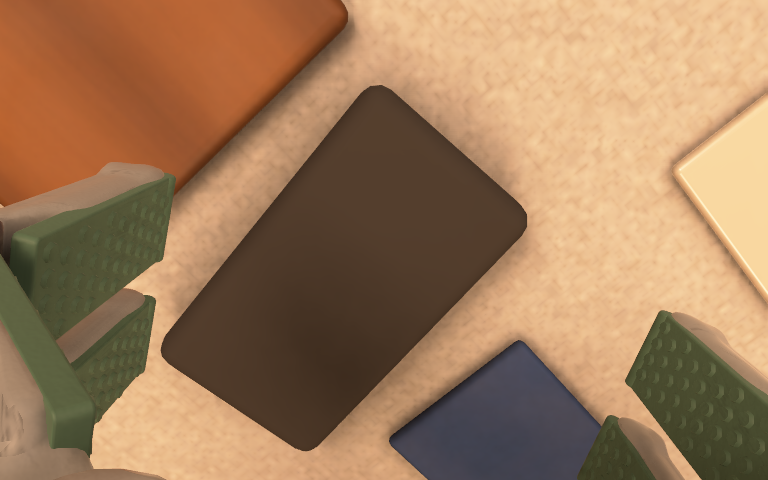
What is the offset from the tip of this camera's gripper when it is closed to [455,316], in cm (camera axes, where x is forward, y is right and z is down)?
(10.8, 2.9, 1.0)

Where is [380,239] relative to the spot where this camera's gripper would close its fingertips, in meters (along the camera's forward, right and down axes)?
(0.068, -0.004, -0.024)

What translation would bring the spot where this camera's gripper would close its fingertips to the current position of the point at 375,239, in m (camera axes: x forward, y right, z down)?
(0.068, -0.006, -0.024)

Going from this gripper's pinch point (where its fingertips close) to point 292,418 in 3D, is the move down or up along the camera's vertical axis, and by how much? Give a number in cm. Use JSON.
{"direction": "down", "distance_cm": 5.0}

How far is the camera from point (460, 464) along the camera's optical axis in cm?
25.2

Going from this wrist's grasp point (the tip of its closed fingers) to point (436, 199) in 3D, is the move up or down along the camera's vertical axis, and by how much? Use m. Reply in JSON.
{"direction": "up", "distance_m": 0.038}

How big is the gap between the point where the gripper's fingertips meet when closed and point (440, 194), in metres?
0.077

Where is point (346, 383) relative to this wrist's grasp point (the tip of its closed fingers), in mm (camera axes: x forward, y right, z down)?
(87, -18, 34)

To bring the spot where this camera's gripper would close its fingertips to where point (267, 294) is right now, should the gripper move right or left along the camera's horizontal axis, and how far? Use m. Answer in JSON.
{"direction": "left", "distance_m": 0.047}

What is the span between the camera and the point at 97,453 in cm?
25.5

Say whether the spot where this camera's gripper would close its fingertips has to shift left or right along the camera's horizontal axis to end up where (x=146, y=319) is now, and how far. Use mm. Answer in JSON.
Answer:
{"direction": "left", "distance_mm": 57}

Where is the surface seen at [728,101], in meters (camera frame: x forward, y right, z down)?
(0.208, 0.135, -0.054)

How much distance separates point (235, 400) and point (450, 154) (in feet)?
0.427

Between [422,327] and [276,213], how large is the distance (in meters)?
0.071

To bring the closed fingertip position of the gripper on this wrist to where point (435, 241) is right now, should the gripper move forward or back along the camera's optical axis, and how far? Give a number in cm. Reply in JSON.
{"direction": "forward", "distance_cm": 6.9}

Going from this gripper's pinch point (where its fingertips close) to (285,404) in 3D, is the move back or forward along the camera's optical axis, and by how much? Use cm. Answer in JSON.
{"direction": "forward", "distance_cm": 8.9}

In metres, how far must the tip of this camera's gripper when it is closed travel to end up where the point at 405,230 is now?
0.073

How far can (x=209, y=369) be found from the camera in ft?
0.692

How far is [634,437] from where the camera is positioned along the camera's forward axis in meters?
0.124

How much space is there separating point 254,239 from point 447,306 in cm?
7.7
